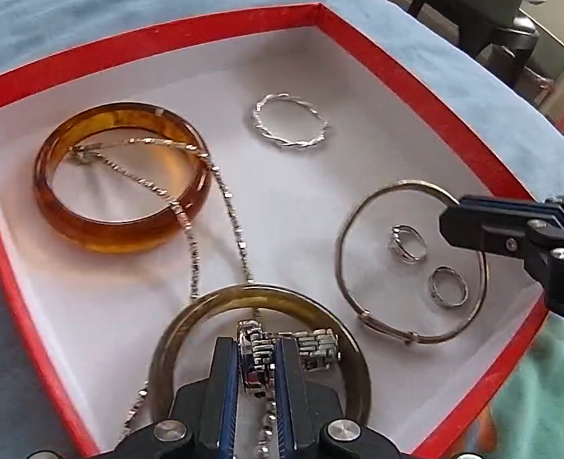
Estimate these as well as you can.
Range to pixel (354, 117)? Tell me briefly. -> About 0.228 m.
Range to pixel (31, 370)? Tell me briefly. -> About 0.110 m.
Range to pixel (346, 198)? Tell me briefly. -> About 0.193 m.
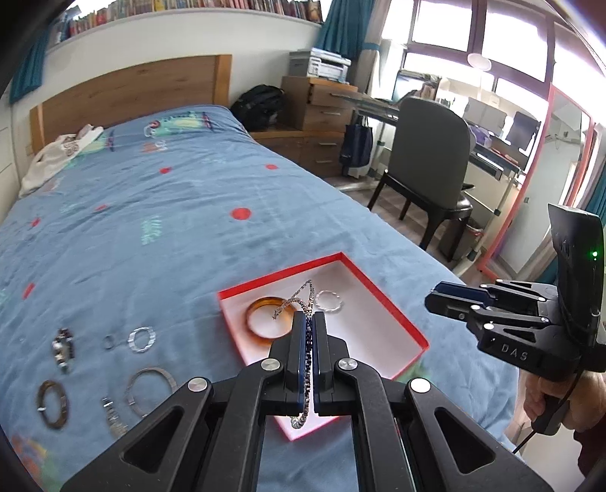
Range to pixel (226, 98)? Tell me briefly. -> About 1.321 m.
Range to pixel (370, 356)? Tell me briefly. -> About 0.284 m.
Range to pixel (346, 94)? Tell me briefly. -> About 1.402 m.
